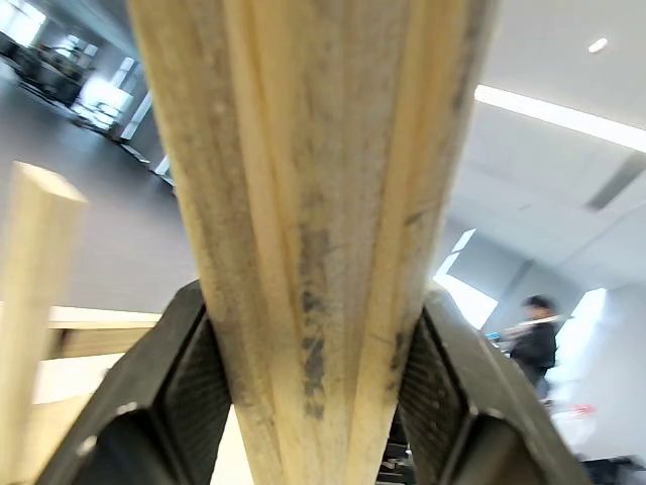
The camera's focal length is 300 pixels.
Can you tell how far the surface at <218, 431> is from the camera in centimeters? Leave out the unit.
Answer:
7.0
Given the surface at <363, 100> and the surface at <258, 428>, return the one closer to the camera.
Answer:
surface at <363, 100>
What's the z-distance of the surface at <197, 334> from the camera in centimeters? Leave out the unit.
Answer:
6.1
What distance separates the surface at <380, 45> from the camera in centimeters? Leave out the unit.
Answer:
4.2
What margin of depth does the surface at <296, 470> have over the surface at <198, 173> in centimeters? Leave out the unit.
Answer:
3.5
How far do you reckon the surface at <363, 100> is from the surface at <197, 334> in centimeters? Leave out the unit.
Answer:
5.2
